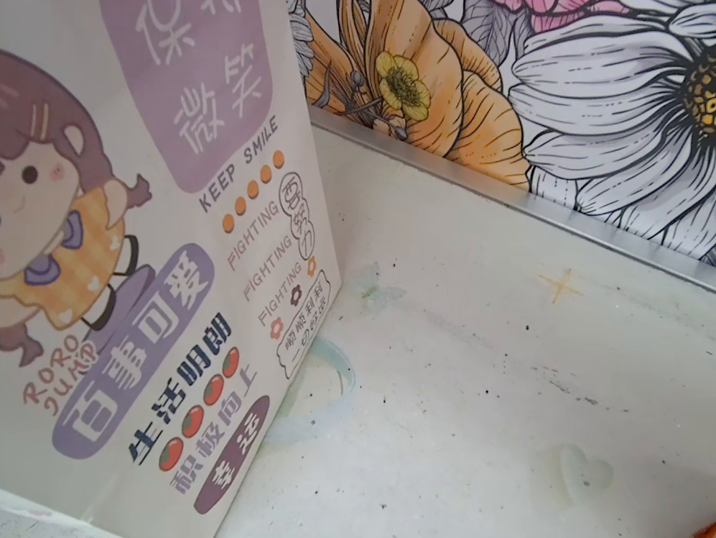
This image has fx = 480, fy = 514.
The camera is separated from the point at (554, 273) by 37 cm.
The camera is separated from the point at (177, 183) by 20 cm.
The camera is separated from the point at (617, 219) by 41 cm.
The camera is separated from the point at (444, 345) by 35 cm.
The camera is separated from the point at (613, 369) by 32 cm.
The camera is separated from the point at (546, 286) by 36 cm.
